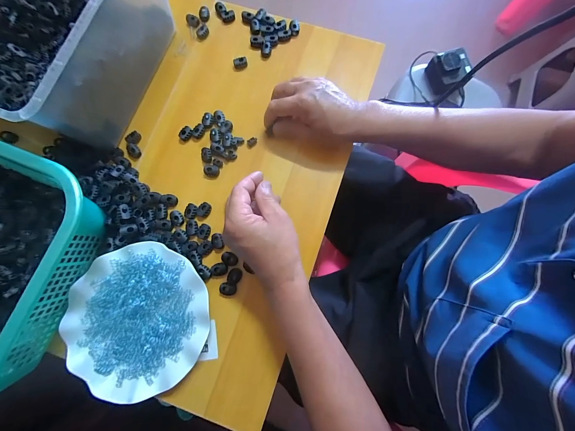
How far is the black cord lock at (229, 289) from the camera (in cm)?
35.0
